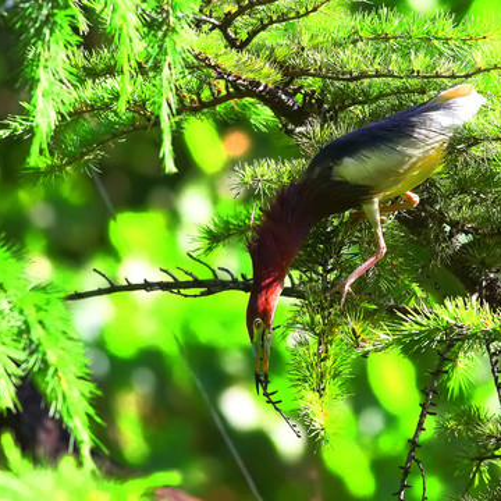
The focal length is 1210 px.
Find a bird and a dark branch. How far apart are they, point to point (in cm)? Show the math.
Bird: at (347, 189), depth: about 118.3 cm
Dark branch: at (184, 284), depth: about 130.9 cm
Difference in the image plane: about 19.3 cm
Depth difference = 130.9 - 118.3 = 12.6 cm
Straight-line distance = sqrt(difference in the image plane^2 + depth difference^2) = sqrt(19.3^2 + 12.6^2) = 23.0 cm
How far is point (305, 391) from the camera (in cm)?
114.5
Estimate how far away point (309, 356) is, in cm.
116.0
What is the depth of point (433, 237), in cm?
131.7
